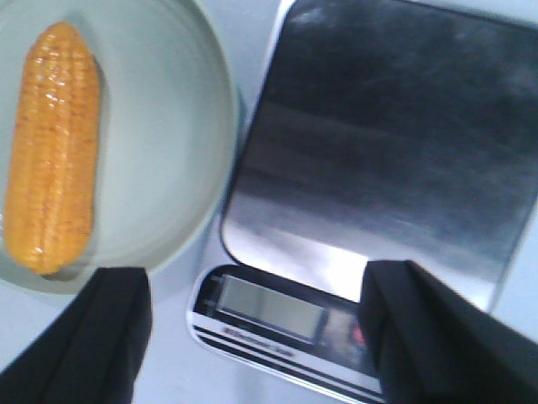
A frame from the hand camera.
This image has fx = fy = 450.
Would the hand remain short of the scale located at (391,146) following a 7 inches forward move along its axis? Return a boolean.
False
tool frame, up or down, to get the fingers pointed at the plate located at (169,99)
You'd move up.
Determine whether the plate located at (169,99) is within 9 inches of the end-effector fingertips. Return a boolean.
True
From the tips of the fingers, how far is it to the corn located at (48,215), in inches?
My estimate: 6.3 inches.
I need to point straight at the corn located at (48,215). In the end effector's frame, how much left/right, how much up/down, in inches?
You'd move 4.2 inches to the left and 1.3 inches down.
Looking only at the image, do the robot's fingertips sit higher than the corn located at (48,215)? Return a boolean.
False.
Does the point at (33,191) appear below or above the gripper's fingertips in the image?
In the image, the point at (33,191) is above the gripper's fingertips.
